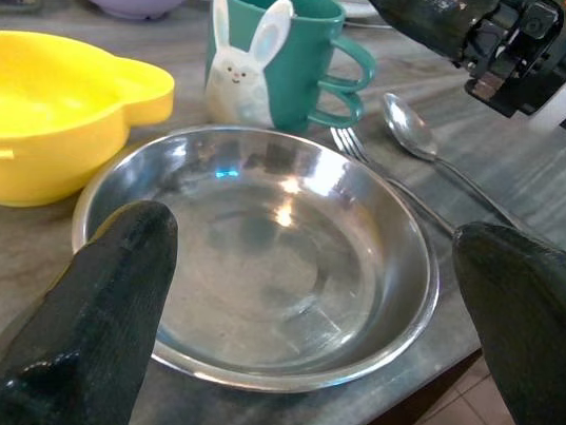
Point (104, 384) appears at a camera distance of 0.064 m.
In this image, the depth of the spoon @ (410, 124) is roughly 0.327 m.
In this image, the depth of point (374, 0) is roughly 0.185 m.
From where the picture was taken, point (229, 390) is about 0.162 m away.
